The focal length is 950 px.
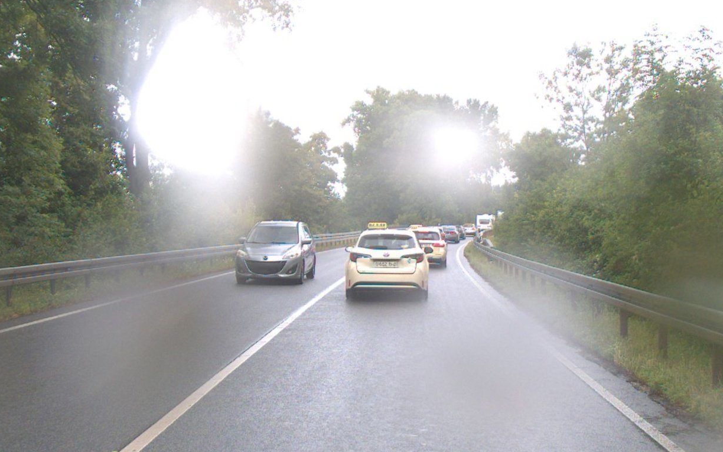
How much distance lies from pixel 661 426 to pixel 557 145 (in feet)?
141

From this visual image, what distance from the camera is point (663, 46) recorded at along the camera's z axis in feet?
59.6

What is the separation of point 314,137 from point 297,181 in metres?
7.99

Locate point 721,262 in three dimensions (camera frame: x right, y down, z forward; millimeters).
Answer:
(4910, 476, 12792)

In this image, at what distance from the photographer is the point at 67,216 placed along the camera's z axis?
95.8 ft

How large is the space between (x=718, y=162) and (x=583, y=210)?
6026 mm

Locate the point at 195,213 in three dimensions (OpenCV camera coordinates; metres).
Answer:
(-6.45, -0.47, 37.33)

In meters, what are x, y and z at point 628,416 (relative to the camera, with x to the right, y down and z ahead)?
(2.21, 1.50, 7.81)

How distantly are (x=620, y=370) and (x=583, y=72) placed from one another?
40.3m

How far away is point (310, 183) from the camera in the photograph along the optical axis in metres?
70.1

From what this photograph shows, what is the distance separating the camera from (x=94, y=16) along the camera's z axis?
20.9 meters

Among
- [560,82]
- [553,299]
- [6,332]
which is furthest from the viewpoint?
[560,82]

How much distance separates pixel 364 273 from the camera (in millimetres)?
19257

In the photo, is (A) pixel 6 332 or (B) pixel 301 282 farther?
(B) pixel 301 282

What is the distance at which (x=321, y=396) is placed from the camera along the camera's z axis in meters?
8.83

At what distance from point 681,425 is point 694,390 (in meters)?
1.26

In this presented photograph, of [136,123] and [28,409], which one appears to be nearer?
[28,409]

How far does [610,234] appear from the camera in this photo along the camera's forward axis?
61.8ft

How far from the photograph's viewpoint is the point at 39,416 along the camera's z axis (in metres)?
7.91

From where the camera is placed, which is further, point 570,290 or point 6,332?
point 570,290

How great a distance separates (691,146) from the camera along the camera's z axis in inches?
690

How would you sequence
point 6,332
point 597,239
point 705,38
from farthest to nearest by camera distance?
point 597,239 → point 705,38 → point 6,332

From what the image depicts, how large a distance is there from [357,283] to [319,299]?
1.22m
